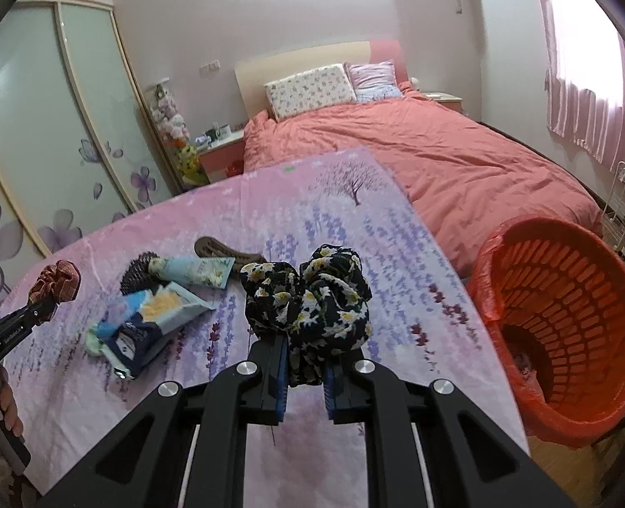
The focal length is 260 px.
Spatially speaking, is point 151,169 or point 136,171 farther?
point 151,169

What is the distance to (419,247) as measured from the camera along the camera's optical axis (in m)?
0.24

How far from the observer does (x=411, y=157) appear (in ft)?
3.09

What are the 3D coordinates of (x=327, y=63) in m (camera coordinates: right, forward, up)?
(0.136, 1.691, 1.564)

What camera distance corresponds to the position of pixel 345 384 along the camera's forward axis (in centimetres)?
7.6

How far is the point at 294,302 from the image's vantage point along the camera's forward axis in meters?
0.10

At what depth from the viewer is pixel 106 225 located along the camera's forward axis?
1.16m

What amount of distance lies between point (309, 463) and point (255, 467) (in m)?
0.04

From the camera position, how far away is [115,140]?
1258mm

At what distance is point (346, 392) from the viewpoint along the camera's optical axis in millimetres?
72

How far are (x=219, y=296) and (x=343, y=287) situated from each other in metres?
0.18

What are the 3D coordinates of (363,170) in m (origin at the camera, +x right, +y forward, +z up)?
(0.079, 0.376, 0.128)

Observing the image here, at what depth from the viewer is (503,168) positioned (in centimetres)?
77.5

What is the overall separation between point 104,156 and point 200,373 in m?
1.71

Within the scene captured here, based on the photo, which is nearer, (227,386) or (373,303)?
(227,386)

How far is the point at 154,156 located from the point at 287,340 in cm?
237.6

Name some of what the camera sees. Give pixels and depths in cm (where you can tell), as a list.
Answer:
- black spiky brush (135, 271): 27.1 cm
- brown hair clip (223, 251): 27.9 cm
- red plastic basket (577, 292)
- black floral scrunchie (319, 300): 9.8 cm
- pale tube (193, 271): 24.7 cm
- snack packet (169, 313): 20.1 cm

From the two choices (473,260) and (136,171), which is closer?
(473,260)
